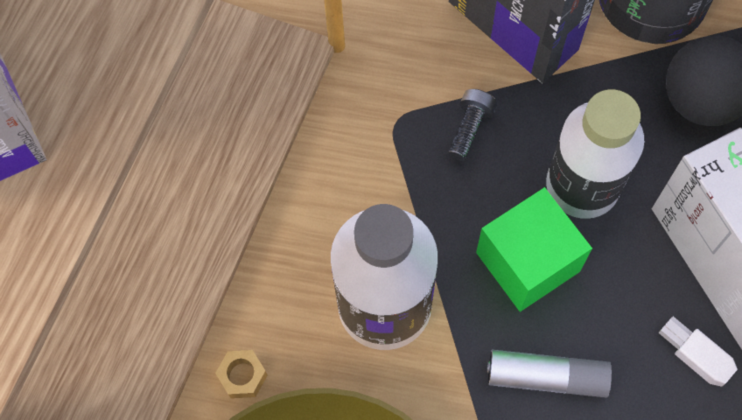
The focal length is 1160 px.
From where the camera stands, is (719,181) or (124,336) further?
(124,336)

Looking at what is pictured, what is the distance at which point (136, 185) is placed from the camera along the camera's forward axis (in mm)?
732

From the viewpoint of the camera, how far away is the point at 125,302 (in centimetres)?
70.6

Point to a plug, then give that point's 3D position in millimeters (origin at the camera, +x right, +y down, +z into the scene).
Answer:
(699, 353), at (194, 84, 684)

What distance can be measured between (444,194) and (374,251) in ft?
0.537

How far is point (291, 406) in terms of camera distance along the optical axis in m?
0.654

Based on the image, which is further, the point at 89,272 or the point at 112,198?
the point at 89,272

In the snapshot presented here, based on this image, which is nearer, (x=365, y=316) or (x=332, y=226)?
(x=365, y=316)

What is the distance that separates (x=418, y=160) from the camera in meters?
0.743

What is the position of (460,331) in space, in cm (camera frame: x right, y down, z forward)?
(5.4, 7.4, 70.4)

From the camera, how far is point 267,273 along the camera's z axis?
719 millimetres

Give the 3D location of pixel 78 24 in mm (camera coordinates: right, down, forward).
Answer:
(-125, -79, 495)

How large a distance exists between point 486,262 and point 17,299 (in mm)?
332

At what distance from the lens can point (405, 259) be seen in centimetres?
59.7

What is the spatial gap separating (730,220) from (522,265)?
0.386 ft

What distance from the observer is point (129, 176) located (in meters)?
0.734

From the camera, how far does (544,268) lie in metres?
0.669

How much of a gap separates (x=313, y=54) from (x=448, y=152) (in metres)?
0.113
